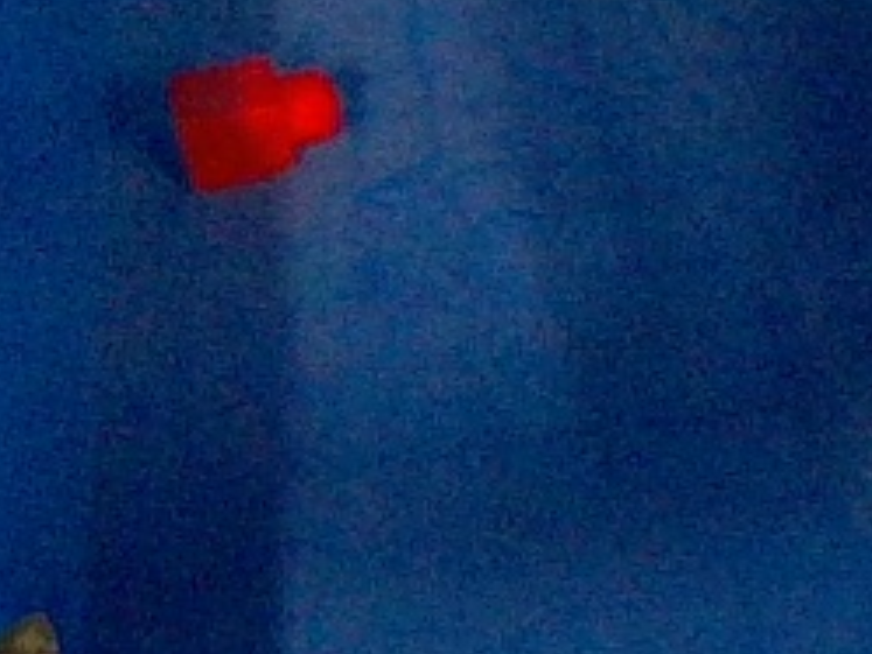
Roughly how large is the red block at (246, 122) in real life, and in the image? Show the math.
Real size ≈ 6.1 cm
Edge pixels: (176, 138), (340, 101)
Size in pixels = √((340 - 176)² + (138 - 101)²) = 168 px
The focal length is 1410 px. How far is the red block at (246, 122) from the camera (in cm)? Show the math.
Distance from the camera = focal length × real size / size in pixels = 1410 × 6.1 / 168 = 51.2 cm
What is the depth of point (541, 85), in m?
0.540
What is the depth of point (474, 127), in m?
0.525
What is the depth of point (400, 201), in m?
0.501
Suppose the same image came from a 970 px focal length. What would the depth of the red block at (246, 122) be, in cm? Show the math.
Distance from the camera = focal length × real size / size in pixels = 970 × 6.1 / 168 = 35.2 cm
